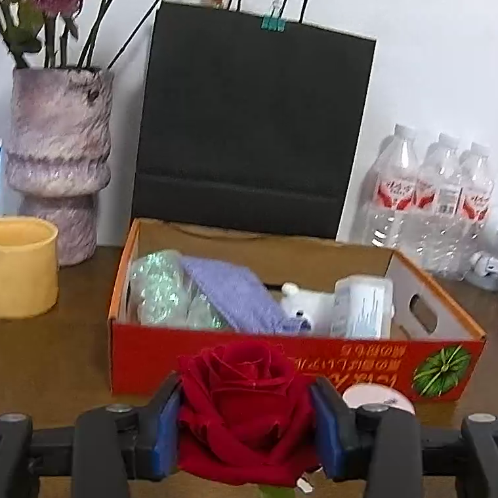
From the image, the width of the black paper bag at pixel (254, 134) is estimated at 257 millimeters.
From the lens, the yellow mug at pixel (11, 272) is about 438 millimeters away.
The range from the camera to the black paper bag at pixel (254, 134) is 552 millimeters.
